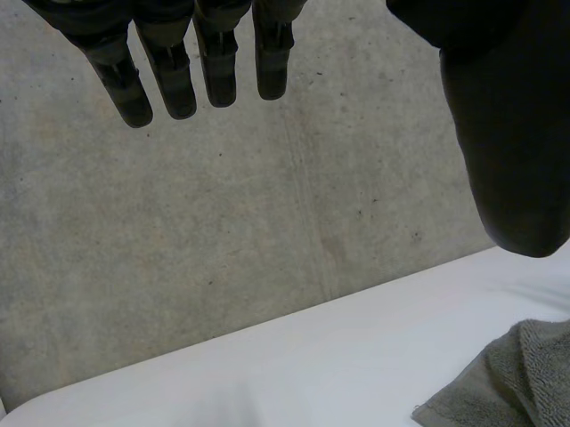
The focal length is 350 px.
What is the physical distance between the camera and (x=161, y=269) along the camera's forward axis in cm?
60.4

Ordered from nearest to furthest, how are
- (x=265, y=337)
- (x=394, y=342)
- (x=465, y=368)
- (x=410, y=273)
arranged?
1. (x=465, y=368)
2. (x=394, y=342)
3. (x=265, y=337)
4. (x=410, y=273)

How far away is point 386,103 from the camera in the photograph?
0.682m

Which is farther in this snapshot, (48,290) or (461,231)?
(461,231)

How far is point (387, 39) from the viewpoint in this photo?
67.3cm

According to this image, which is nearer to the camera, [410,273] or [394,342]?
[394,342]

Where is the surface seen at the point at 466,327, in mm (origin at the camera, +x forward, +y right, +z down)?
(501, 260, 161)

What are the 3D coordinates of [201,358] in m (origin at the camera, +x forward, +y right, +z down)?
(0.574, -0.139, 0.234)

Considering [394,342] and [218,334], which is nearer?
[394,342]

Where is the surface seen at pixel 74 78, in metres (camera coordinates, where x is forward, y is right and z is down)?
(0.552, -0.337, -0.220)

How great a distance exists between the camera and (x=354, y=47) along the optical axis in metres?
0.659

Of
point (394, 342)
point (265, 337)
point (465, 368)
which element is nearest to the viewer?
point (465, 368)

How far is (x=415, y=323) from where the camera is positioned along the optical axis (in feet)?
1.769

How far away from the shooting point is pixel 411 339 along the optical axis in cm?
50.0

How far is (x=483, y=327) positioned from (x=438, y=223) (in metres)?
0.279

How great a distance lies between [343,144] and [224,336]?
419mm

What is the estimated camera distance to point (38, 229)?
0.555 m

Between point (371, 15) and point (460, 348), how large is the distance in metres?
0.598

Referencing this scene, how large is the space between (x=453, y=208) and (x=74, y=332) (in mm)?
754

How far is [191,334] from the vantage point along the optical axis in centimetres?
62.3

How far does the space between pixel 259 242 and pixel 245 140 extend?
0.611 feet

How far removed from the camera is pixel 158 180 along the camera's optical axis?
59.2 centimetres

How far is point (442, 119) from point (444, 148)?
0.058m
